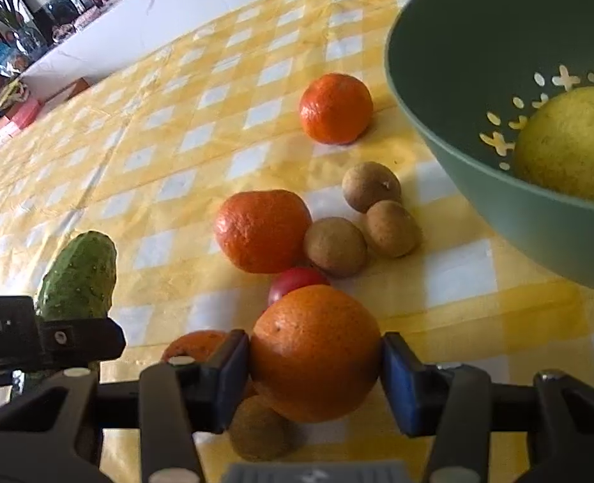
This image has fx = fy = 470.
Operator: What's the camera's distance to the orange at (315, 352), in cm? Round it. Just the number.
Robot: 13
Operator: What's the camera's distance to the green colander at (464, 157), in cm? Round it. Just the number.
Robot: 12
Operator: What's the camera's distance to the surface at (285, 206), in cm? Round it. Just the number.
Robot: 22
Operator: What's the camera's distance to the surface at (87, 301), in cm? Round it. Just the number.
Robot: 21
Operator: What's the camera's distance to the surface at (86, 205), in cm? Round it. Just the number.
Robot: 40
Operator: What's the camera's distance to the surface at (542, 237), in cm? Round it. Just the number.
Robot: 12
